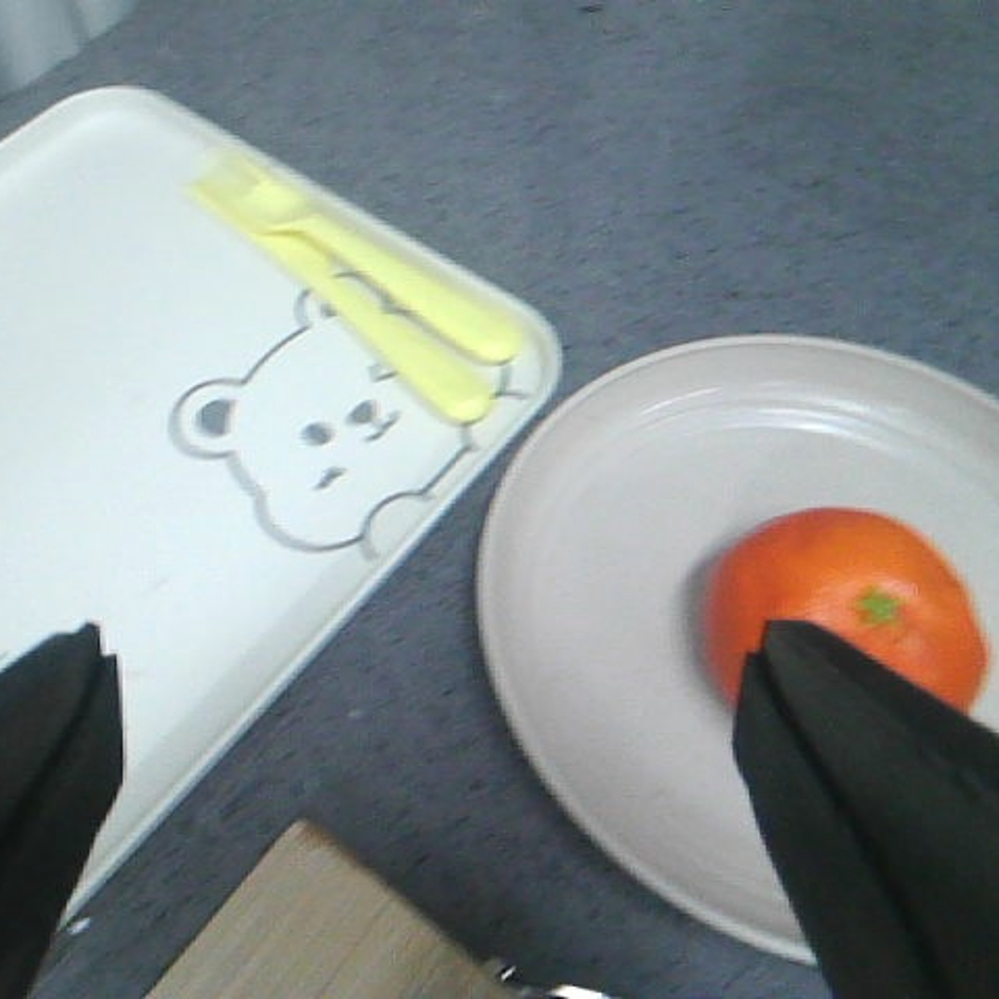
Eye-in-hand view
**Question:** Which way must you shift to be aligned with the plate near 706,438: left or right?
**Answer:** right

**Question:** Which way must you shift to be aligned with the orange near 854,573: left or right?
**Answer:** right

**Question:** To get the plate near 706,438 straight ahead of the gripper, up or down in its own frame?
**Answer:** down

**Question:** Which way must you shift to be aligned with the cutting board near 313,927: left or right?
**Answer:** left

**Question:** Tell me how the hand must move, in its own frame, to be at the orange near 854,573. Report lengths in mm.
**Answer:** right by 117, down by 54, forward by 148

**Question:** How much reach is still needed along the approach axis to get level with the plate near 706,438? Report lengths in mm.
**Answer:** 229

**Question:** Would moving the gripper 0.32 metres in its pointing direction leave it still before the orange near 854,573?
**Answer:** No.

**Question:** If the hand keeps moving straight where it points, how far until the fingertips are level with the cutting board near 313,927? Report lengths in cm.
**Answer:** 11

